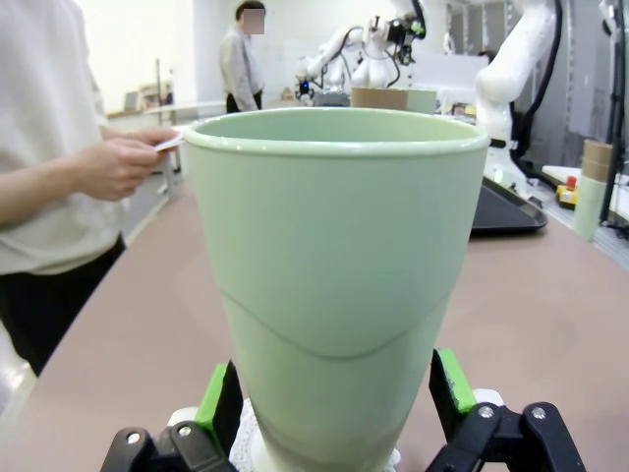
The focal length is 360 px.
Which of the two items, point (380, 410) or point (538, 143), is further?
point (538, 143)

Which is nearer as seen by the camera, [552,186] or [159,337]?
[159,337]

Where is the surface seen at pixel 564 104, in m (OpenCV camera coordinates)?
(2.478, -1.358, 2.759)

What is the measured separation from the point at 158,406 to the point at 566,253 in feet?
1.47

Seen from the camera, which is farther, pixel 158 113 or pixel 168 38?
pixel 168 38

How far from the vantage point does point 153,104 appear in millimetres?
4094

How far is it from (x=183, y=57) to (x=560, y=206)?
3899 millimetres

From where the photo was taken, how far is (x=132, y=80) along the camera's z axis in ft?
13.22

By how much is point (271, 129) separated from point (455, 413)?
0.364ft

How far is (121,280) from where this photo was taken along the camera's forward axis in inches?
12.49

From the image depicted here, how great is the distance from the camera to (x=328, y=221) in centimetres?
6.1

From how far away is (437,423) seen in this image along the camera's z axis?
17.9 cm

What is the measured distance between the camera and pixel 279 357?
0.273 feet

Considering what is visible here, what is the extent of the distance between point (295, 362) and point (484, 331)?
0.22m

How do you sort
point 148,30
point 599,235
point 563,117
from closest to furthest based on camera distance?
1. point 599,235
2. point 563,117
3. point 148,30

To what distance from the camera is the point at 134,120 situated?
3.88 meters

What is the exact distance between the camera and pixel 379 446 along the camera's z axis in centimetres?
11.0

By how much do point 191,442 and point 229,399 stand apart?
3.2 cm

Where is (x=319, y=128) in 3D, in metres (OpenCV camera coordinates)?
(0.002, -0.043, 0.133)

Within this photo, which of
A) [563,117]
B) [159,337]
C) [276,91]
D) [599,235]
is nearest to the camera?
[159,337]

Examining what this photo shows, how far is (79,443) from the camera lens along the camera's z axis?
15.2 centimetres

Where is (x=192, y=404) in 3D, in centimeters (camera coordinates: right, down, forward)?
(-7.3, 9.7, 19.2)

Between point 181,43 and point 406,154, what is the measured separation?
4.27 meters
